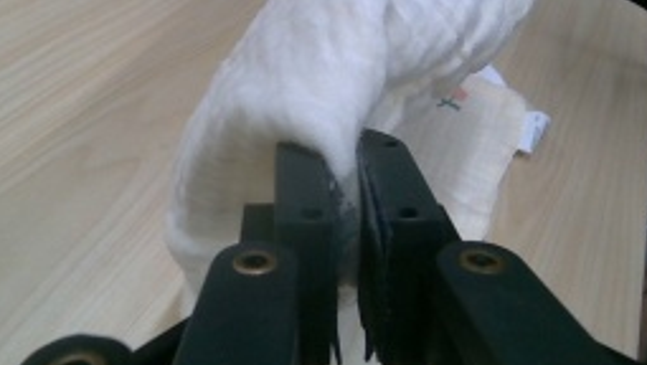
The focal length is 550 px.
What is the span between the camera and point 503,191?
30.6 cm

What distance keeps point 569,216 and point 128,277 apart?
23.3cm

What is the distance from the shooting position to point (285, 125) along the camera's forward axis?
4.08 inches

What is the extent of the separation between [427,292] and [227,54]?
0.245 metres

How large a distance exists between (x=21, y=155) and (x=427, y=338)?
20.2cm

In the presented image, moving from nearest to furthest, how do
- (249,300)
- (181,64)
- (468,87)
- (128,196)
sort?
(249,300), (128,196), (181,64), (468,87)

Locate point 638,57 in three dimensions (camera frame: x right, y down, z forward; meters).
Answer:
(0.252, -0.102, 0.452)

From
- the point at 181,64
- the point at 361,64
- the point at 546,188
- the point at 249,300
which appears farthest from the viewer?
the point at 546,188

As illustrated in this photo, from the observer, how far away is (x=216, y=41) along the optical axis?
30.0 centimetres

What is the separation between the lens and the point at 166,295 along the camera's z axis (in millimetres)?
210

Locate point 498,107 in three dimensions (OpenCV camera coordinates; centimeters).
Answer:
(10.9, -4.7, 34.9)

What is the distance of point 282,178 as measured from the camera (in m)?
0.090

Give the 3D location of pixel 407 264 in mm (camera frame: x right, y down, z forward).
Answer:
(11, 11, 79)

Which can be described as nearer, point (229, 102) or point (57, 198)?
point (229, 102)

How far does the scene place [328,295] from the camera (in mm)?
80

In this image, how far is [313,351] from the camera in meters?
0.080

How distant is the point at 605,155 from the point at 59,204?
31.5cm

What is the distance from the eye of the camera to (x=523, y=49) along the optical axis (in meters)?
0.402

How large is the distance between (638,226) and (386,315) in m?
0.297

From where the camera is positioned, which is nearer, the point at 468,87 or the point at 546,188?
the point at 546,188

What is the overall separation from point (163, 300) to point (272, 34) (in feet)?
0.420

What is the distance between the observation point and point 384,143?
0.354 ft

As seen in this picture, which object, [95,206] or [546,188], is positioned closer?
[95,206]
